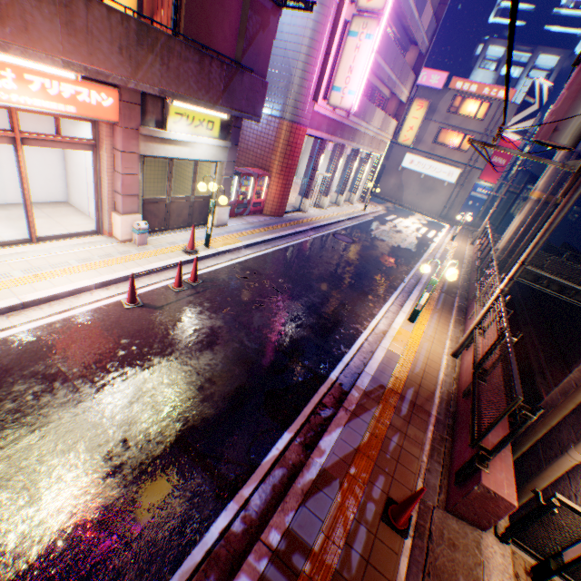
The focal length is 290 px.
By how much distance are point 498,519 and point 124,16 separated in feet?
35.2

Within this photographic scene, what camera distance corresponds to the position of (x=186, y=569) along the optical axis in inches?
134

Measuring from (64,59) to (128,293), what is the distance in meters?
4.59

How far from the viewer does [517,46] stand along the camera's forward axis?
45500 mm

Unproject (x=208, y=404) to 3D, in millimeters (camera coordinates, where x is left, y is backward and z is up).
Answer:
(1504, -5316, -2085)

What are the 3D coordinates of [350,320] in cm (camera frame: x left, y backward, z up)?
(-192, -923, -94)

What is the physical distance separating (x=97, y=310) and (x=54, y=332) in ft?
3.20

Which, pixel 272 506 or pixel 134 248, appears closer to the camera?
pixel 272 506

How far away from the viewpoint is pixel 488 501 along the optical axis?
13.5ft

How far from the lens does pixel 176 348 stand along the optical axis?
6254 mm

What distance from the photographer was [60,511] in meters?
3.54

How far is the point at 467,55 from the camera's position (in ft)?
160

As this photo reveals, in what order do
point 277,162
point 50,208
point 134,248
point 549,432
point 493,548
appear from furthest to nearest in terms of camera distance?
1. point 277,162
2. point 50,208
3. point 134,248
4. point 549,432
5. point 493,548

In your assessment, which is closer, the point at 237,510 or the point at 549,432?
the point at 237,510

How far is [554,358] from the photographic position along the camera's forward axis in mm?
24578

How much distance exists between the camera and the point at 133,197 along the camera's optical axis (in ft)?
28.2

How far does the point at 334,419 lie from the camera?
18.1 ft

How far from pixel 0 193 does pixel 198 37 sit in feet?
24.6

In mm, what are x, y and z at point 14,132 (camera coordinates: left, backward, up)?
(6061, -6391, 3485)

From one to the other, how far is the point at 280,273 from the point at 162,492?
7.60 meters

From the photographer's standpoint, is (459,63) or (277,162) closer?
(277,162)

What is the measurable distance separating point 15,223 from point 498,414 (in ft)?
39.6

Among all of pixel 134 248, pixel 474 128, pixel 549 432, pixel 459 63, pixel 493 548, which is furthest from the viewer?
pixel 459 63
